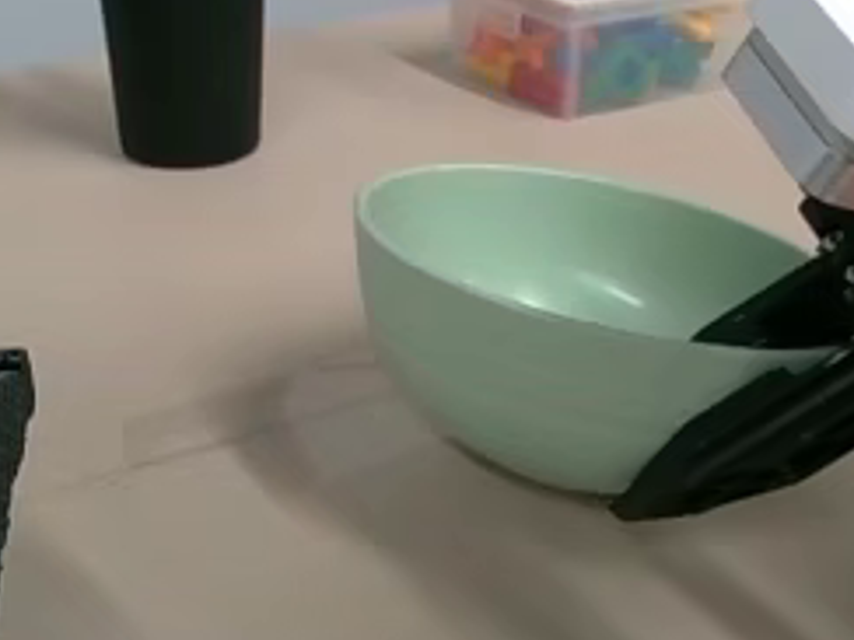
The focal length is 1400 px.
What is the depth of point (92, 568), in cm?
33.9
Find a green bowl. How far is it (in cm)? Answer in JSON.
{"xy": [589, 333], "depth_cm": 30.8}
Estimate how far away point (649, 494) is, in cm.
32.8
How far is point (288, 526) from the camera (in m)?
0.353
